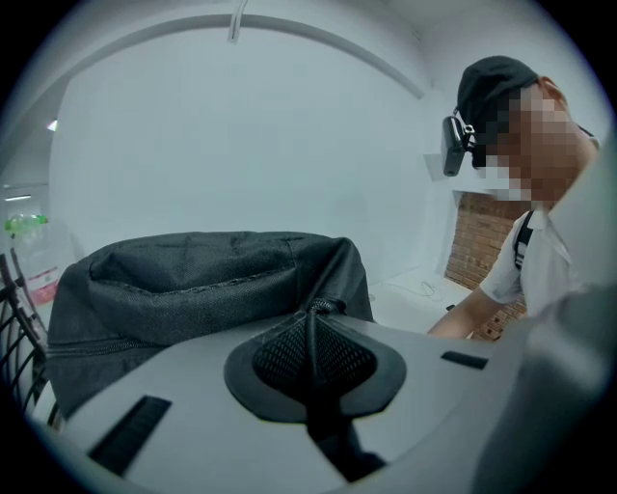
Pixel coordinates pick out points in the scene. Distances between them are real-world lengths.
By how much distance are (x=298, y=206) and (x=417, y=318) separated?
76.3cm

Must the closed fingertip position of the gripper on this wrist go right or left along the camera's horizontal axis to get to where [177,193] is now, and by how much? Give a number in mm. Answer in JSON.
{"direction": "left", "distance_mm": 446}

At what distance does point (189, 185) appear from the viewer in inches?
15.39

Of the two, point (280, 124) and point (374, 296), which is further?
point (374, 296)

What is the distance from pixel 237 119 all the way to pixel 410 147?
3.143 feet

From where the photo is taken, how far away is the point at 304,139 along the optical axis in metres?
0.49

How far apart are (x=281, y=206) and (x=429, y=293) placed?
967mm

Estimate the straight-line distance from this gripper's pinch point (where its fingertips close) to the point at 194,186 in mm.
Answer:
540

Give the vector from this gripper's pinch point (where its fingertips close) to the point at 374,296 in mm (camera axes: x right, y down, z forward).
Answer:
(364, 256, 641)

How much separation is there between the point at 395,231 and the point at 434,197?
0.51 m

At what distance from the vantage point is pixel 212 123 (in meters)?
0.36

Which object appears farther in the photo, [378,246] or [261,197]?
[378,246]

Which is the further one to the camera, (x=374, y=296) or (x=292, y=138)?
(x=374, y=296)

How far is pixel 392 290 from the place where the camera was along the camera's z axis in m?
0.78

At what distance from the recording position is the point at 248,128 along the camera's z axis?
1.348 feet

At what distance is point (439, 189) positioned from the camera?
846mm

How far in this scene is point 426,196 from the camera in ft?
2.87

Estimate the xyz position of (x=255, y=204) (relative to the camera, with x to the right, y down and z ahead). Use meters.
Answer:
(-0.188, -0.135, 0.500)

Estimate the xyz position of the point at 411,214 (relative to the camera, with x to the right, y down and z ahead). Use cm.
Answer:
(68.4, -18.0, 84.8)

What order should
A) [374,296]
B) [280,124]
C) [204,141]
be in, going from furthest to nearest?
1. [374,296]
2. [280,124]
3. [204,141]

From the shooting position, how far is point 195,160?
1.230 feet

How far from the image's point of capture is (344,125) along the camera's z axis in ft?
1.76

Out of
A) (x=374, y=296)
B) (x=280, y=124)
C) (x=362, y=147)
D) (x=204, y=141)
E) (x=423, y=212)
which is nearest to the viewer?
(x=204, y=141)

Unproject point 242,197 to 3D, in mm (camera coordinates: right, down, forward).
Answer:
(-230, -155, 475)

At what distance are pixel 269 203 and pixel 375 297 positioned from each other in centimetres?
72.4

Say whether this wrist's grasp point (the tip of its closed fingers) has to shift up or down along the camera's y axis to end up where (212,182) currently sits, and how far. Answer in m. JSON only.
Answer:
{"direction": "up", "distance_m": 0.251}

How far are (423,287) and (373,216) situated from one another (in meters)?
0.60
